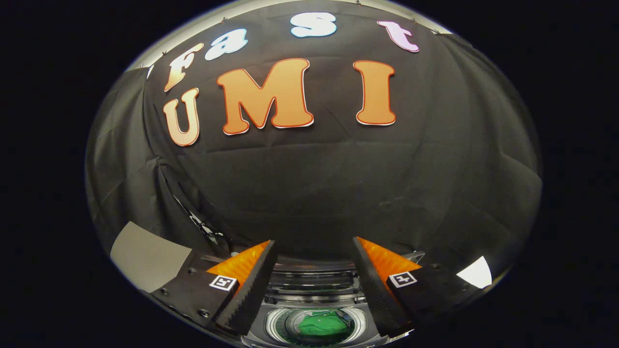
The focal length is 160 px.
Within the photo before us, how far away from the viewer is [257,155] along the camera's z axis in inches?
23.74

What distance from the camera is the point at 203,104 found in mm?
481

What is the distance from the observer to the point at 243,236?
93.1 centimetres

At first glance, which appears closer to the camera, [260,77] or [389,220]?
[260,77]

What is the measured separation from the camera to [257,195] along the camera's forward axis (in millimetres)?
705

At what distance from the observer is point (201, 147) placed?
0.586 m

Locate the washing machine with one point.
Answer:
(314, 297)

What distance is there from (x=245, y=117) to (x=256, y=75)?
0.202m

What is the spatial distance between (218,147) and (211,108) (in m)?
0.208

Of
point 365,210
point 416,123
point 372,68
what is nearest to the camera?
point 372,68

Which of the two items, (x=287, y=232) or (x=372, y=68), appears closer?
(x=372, y=68)

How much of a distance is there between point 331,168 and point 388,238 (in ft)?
2.143

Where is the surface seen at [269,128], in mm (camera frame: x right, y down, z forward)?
(-167, -212, 546)

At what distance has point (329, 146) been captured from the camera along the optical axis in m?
0.576

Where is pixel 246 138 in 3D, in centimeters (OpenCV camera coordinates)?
(-26.9, -17.8, 56.6)

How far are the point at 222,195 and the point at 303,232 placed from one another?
1.648 ft

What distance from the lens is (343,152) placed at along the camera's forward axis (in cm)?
58.3

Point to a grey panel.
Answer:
[147, 256]

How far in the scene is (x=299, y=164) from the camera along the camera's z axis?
2.013 ft
